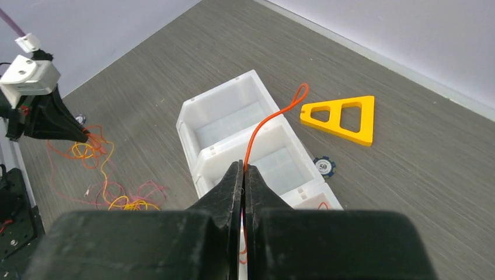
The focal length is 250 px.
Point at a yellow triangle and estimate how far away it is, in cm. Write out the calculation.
Pixel: (361, 137)
Opposite edges: (300, 118), (373, 121)
Size in pixels = sqrt((373 - 300)**2 + (121 - 118)**2) = 73 px
Actual size ~ 12.3 cm
Depth = focal length * actual size / size in pixels = 250 * 12.3 / 73 = 42.1 cm
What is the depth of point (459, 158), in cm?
38.6
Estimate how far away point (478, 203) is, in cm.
35.1
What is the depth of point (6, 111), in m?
0.351
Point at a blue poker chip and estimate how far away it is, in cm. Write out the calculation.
Pixel: (325, 165)
Opposite edges: (319, 157), (332, 174)
Size in pixels = sqrt((332 - 319)**2 + (174 - 157)**2) = 21 px
Actual size ~ 3.5 cm
Depth = focal length * actual size / size in pixels = 250 * 3.5 / 21 = 41.7 cm
